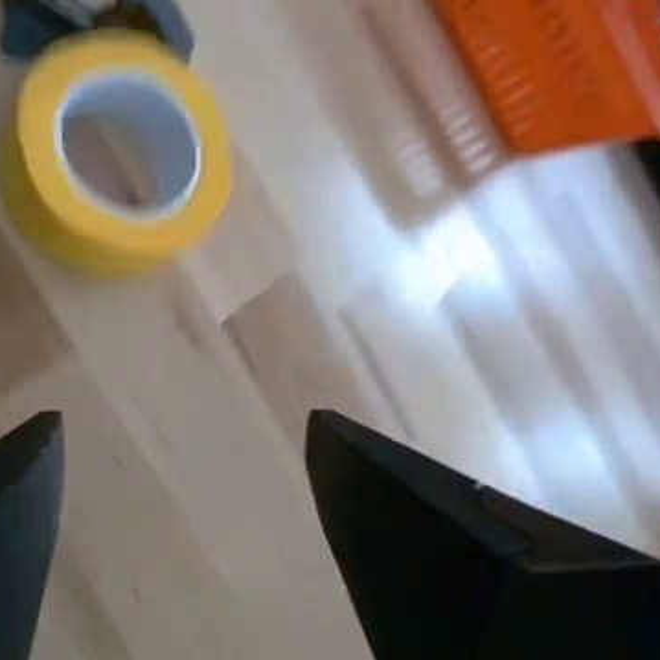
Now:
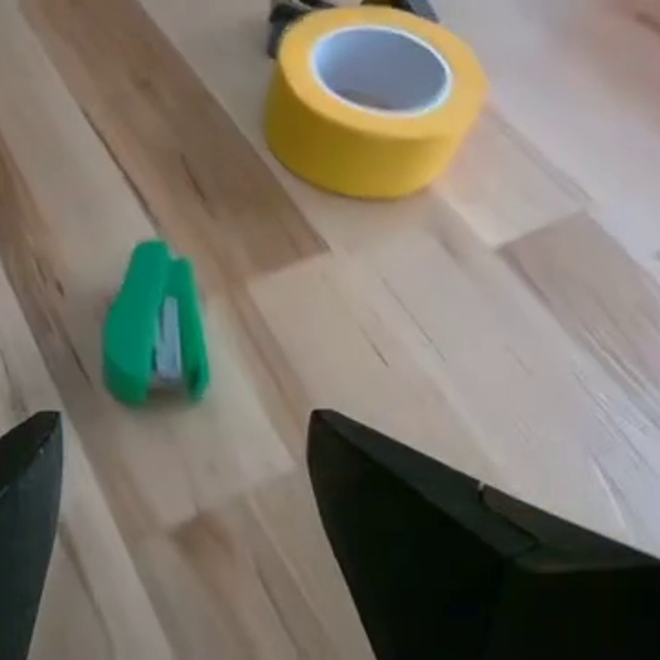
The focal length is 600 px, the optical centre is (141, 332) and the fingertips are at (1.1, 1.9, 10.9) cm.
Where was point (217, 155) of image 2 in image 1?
out of view
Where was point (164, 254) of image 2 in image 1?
out of view
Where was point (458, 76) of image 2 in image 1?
[205, 157]
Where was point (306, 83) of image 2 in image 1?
[49, 174]
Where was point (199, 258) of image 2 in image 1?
out of view
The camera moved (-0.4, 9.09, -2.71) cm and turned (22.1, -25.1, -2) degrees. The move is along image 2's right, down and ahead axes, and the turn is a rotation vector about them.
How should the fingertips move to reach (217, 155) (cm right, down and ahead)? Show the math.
Same point in image 1: out of view, so can't triangulate
Depth by eye ≈ 19.1 cm
Right of the camera = (x - centre x) · depth / focal length = (217 - 141) · 19.1 / 600 = 2.4 cm
Down from the camera = (y - centre y) · depth / focal length = (155 - 332) · 19.1 / 600 = -5.6 cm
From the fingertips = (right, down, depth) - fingertips = (2.4, -5.6, 19.1) - (1.1, 1.9, 10.9) = (1.3, -7.5, 8.2) cm
Between the fingers? no
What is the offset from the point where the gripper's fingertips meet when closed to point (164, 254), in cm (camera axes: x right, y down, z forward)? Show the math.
Same point in image 1: out of view, so can't triangulate
Depth by eye ≈ 14.9 cm
Right of the camera = (x - centre x) · depth / focal length = (164 - 141) · 14.9 / 600 = 0.6 cm
Down from the camera = (y - centre y) · depth / focal length = (254 - 332) · 14.9 / 600 = -1.9 cm
From the fingertips = (right, down, depth) - fingertips = (0.6, -1.9, 14.9) - (1.1, 1.9, 10.9) = (-0.5, -3.8, 4.0) cm
Between the fingers? no
